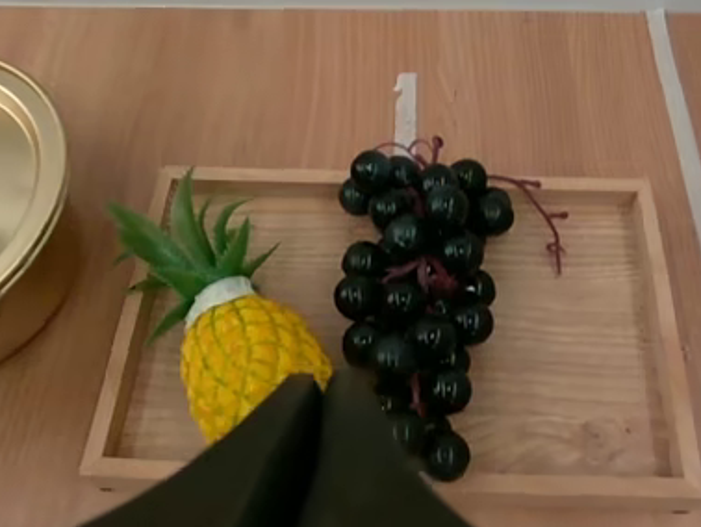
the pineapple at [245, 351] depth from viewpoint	291 millimetres
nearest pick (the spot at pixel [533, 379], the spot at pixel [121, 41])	The spot at pixel [533, 379]
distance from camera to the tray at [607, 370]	335 millimetres
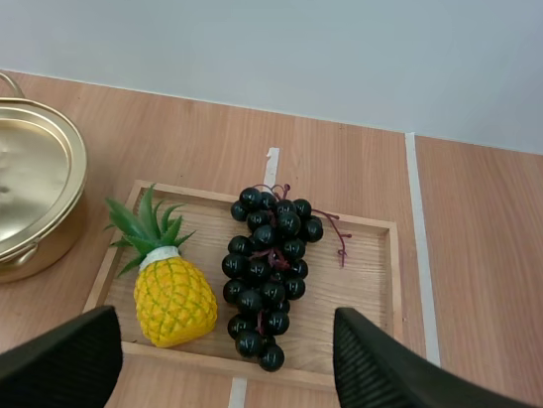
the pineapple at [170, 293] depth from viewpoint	273 millimetres
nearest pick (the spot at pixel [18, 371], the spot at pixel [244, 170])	The spot at pixel [18, 371]
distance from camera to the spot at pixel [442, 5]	351 millimetres
